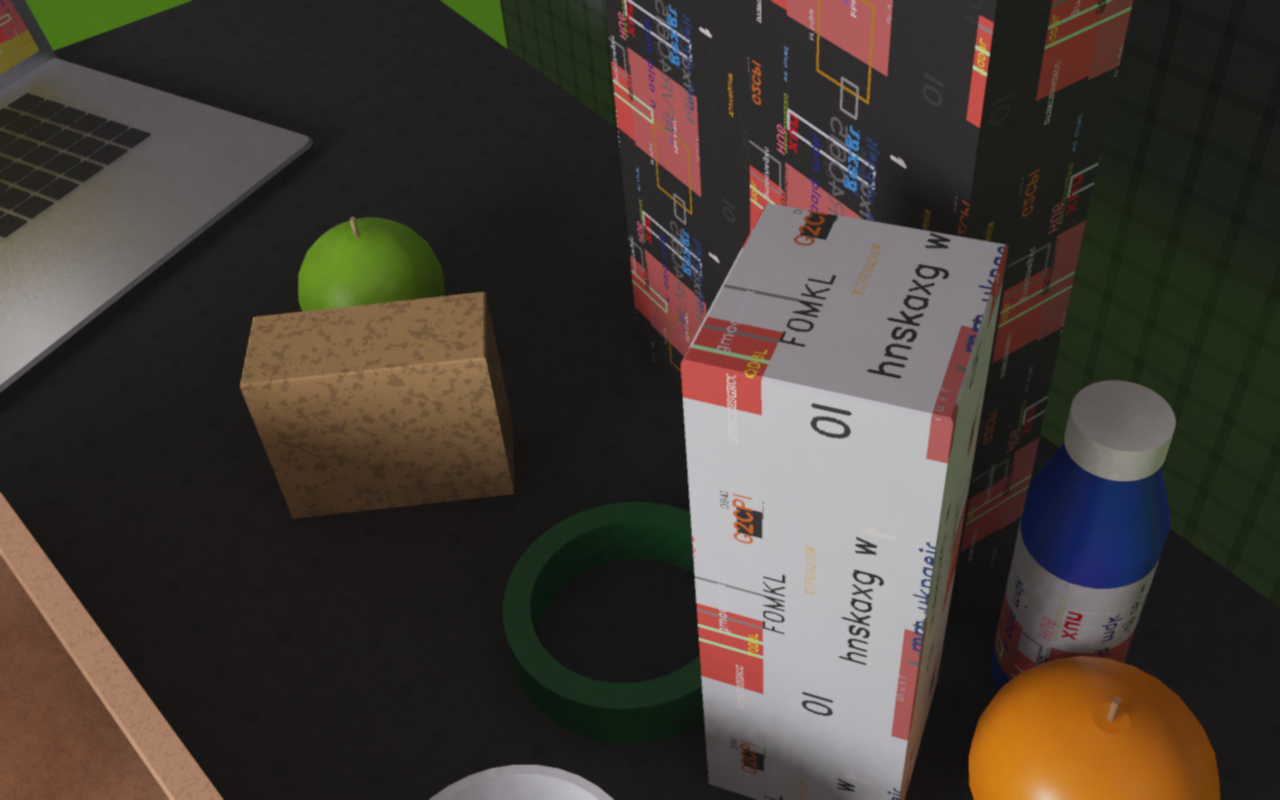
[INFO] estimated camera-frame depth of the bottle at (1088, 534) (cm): 40
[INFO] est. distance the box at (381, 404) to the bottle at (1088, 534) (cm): 28
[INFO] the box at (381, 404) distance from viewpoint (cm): 53
